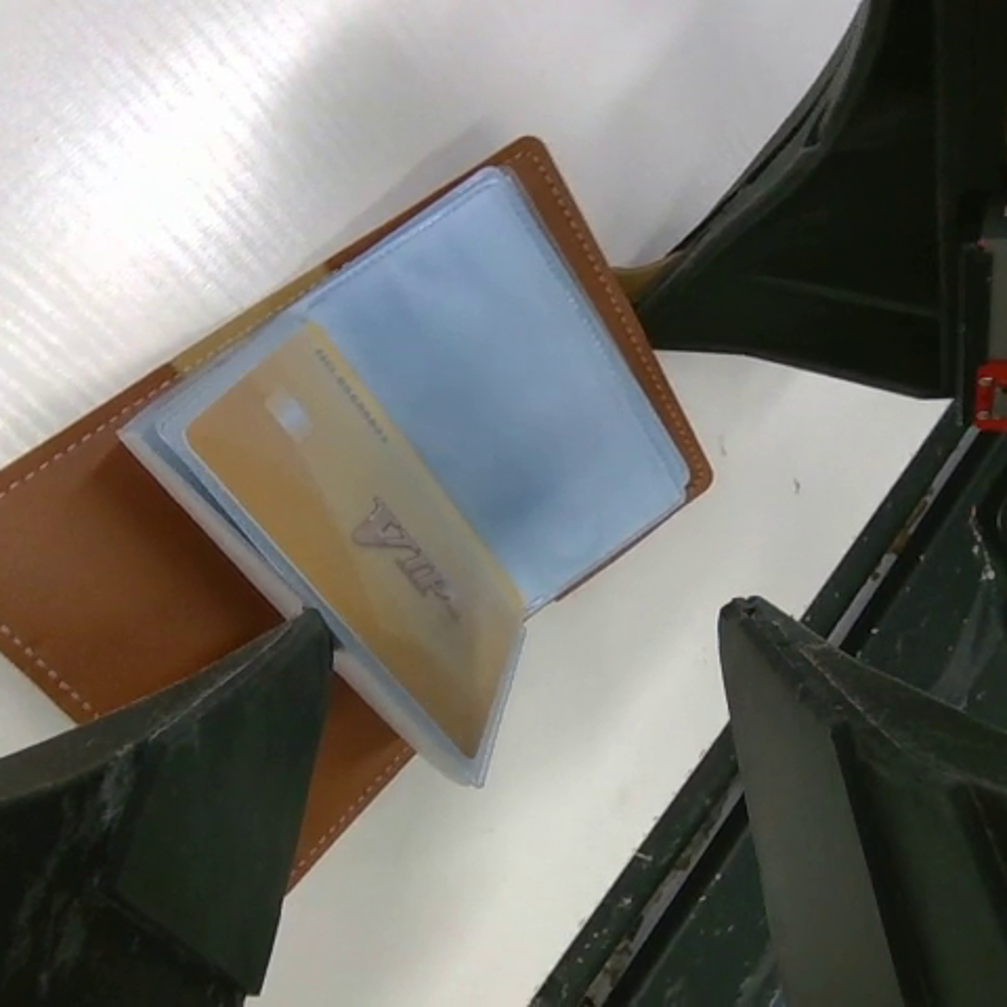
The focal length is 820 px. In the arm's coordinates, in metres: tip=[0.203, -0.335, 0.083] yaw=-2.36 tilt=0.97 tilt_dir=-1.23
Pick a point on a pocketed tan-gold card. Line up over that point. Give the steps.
Pocketed tan-gold card: pixel (301, 445)
Going straight down, the gripper lands at: (451, 595)
Offset right in the image ≈ -0.032 m
Offset up in the image ≈ 0.032 m
Image right, in the arm's axes = (cos(yaw), sin(yaw)) = (cos(-2.36), sin(-2.36)) = (-0.710, -0.704)
Image up, in the arm's axes = (-sin(yaw), cos(yaw)) = (0.704, -0.710)
Move = offset right × image right + offset up × image up = -0.032 × (-0.710, -0.704) + 0.032 × (0.704, -0.710) = (0.045, 0.000) m
New position = tip + move = (0.203, -0.335) + (0.045, 0.000) = (0.248, -0.335) m
Distance to move = √(0.045² + 0.000²) = 0.045 m
Lined up already (within 0.02 m)? 0.045 ≥ 0.02, so no
